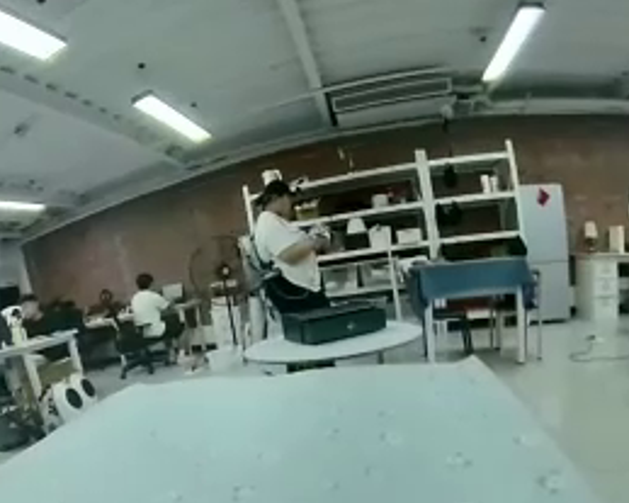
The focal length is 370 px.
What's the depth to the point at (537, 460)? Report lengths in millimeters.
I'd say 298 mm.
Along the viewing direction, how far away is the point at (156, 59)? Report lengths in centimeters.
299.1 cm, roughly.
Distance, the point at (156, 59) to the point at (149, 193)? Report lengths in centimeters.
About 260.5 cm, straight-line.
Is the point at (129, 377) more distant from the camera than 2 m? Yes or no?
Yes.
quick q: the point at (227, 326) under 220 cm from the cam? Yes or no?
No.
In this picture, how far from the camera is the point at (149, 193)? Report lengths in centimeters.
Estimated at 521.8 cm.
